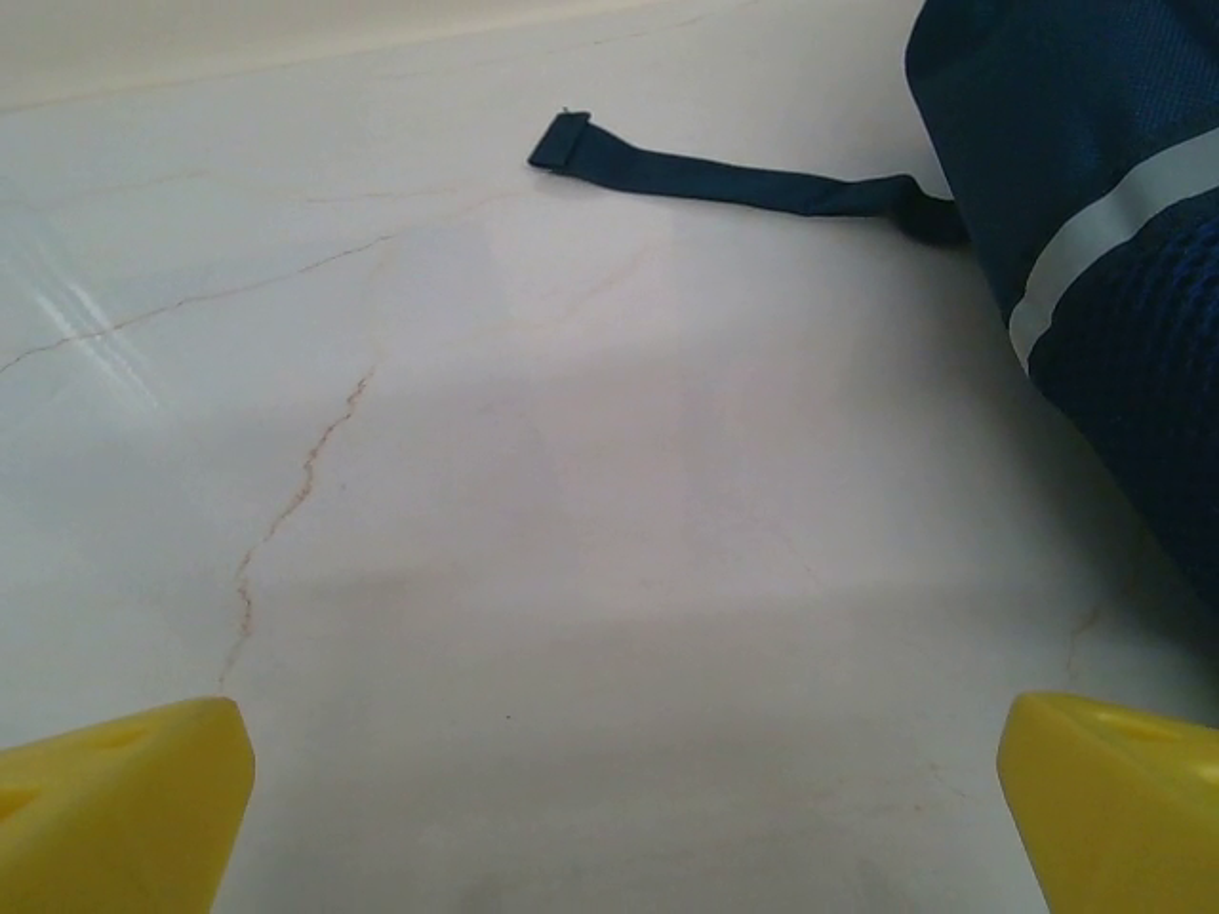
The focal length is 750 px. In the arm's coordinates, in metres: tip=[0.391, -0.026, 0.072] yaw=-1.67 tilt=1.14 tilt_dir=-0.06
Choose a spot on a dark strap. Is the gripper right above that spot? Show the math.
Dark strap: pixel (578, 151)
Going straight down, the gripper lands at: (650, 841)
Offset right in the picture: about -0.019 m
Offset up in the picture: about 0.229 m
Picture right, in the arm's axes = (cos(yaw), sin(yaw)) = (cos(-1.67), sin(-1.67)) = (-0.099, -0.995)
Picture up, in the arm's axes = (-sin(yaw), cos(yaw)) = (0.995, -0.099)
Move = offset right * picture right + offset up * picture up = -0.019 * (-0.099, -0.995) + 0.229 * (0.995, -0.099) = (0.230, -0.004) m
Target = tip + move = (0.391, -0.026) + (0.230, -0.004) = (0.621, -0.030) m
Distance to move = sqrt(0.230^2 + (-0.004)^2) = 0.230 m
Lined up (within 0.02 m)? 0.230 >= 0.02, so no
